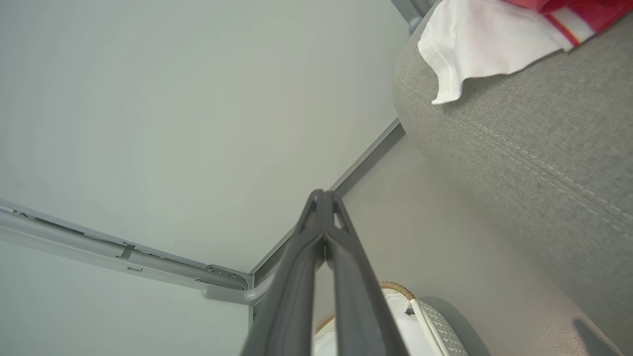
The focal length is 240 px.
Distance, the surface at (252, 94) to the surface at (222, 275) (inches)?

about 26.0 in

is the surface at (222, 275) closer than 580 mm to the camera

no

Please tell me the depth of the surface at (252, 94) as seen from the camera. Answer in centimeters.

about 57.1 cm

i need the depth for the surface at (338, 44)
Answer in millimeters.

about 548 mm

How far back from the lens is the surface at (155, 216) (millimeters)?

about 701 mm

